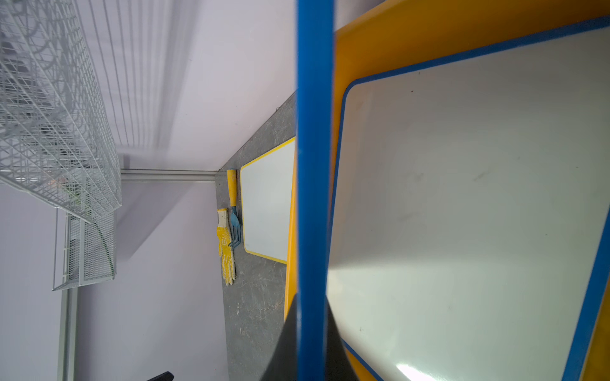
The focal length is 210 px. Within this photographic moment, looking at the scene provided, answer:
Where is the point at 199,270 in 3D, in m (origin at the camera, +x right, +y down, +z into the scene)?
(-0.381, 0.281, 0.758)

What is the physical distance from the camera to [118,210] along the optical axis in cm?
67.4

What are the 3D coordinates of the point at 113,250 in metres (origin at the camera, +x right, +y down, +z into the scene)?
(-0.499, 0.156, 0.553)

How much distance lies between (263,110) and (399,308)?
14.94 inches

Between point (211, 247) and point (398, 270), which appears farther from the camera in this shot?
point (211, 247)

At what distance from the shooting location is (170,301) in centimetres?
69.9

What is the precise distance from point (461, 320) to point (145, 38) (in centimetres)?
43.1

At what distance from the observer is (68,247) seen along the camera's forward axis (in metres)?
0.553

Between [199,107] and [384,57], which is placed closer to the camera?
[384,57]

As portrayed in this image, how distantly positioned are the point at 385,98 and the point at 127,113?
1.525 feet

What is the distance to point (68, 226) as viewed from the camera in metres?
0.576

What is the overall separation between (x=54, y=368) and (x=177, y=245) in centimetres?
35.5

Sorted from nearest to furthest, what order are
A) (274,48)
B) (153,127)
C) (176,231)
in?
1. (274,48)
2. (153,127)
3. (176,231)

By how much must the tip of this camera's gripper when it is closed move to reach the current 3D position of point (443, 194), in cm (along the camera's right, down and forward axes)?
(11.3, -4.4, 8.2)

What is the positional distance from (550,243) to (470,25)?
143mm

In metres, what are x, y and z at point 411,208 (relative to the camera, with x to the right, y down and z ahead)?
(0.098, 0.020, 0.199)

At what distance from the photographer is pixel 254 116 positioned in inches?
17.67

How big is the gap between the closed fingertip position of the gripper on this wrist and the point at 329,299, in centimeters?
21.5

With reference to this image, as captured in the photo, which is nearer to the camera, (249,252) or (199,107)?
(199,107)

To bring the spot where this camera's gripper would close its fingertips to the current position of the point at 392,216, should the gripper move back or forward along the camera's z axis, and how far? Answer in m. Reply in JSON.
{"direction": "forward", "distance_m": 0.119}

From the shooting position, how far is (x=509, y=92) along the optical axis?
15.0 cm

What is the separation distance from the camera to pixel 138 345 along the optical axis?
638 mm

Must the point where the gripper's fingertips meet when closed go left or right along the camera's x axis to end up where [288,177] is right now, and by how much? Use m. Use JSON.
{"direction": "left", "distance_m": 0.031}

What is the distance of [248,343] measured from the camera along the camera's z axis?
56.1 cm

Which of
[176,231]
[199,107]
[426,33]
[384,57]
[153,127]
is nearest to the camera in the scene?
[426,33]

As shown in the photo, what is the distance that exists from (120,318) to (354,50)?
878 mm

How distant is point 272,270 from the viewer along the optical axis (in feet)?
1.475
